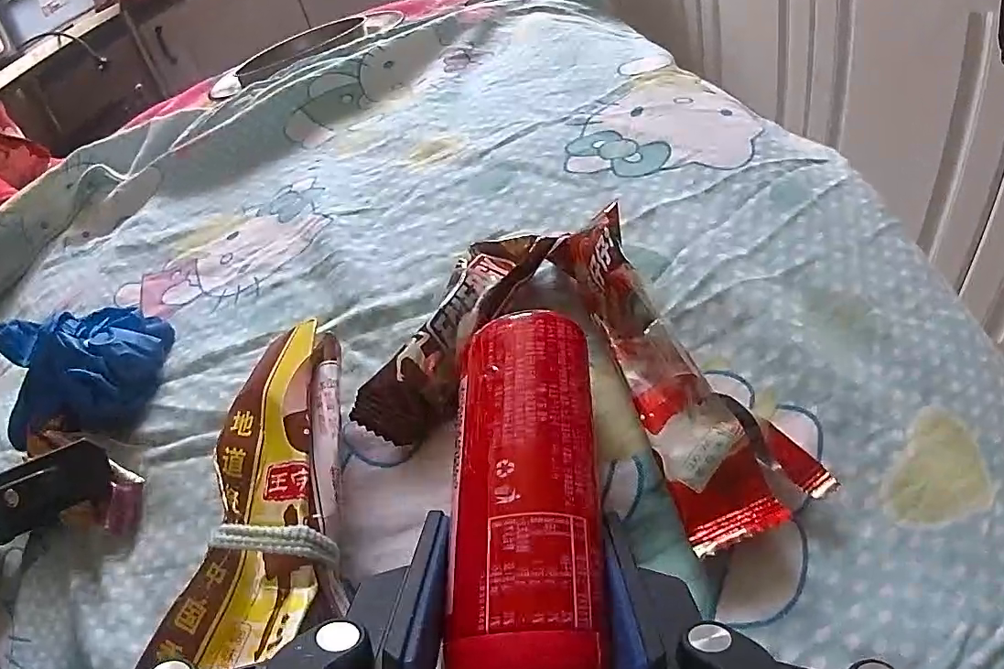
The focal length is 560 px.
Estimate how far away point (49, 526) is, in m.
0.151
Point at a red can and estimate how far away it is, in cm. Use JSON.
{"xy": [524, 649], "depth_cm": 8.8}
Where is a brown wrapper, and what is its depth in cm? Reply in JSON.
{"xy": [407, 397], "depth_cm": 14.8}
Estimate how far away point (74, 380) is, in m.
0.154
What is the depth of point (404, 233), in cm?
20.9
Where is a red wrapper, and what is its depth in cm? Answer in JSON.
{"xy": [722, 496], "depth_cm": 11.5}
